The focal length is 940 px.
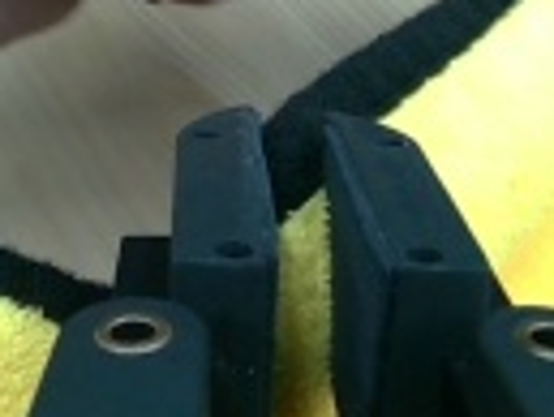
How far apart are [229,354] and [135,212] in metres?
0.167

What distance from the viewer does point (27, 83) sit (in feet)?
0.879

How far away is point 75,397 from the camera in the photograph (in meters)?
0.064

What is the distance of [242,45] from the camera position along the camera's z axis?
29.2cm

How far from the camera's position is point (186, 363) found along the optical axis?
6.8cm

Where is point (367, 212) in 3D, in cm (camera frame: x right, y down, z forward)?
(0.8, 0.0, 8.8)

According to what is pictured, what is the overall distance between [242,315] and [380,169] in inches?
0.95

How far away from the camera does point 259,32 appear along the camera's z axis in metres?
0.297

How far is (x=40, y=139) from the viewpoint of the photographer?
10.06 inches

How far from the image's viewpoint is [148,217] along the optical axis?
244 millimetres

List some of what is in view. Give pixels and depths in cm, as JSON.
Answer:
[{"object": "yellow cloth", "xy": [530, 49], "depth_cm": 17.2}]

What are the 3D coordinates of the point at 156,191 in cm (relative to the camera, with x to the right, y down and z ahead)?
(-3.3, -0.5, 25.0)

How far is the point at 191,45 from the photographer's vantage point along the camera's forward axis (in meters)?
0.289
